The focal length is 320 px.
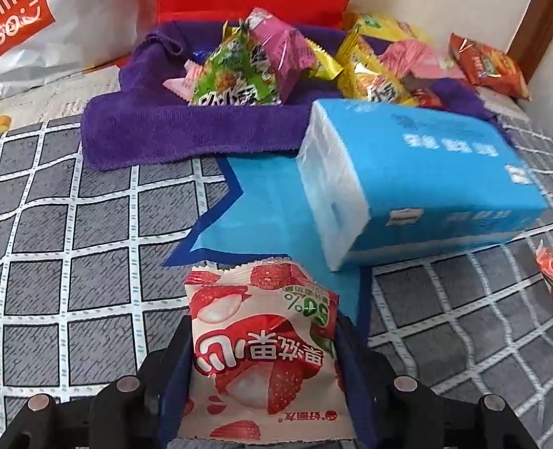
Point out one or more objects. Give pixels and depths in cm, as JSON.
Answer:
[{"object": "purple towel", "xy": [148, 129], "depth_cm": 17.9}, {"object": "grey checked bed", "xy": [15, 247], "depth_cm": 14.2}, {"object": "lychee packet", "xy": [266, 354], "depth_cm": 8.6}]

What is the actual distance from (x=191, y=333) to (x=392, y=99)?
0.240 metres

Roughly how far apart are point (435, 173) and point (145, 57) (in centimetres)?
23.9

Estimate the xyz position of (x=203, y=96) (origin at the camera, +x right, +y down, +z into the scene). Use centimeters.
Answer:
(-4.9, -8.7, 19.7)

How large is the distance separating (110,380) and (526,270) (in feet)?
0.933

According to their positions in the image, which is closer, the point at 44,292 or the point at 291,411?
the point at 291,411

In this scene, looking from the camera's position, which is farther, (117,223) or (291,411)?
(117,223)

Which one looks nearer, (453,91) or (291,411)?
(291,411)

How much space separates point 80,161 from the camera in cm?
18.6

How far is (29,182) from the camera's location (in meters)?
0.173

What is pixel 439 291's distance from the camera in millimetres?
168

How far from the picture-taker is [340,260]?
157 millimetres

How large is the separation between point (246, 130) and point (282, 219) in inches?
2.35

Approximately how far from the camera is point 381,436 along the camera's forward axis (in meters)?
0.058

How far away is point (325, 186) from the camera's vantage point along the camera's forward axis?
0.544 feet

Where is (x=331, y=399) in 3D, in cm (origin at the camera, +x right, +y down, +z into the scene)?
(1.7, 5.3, 8.4)

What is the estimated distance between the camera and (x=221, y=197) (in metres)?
0.186

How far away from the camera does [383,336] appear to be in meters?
0.148
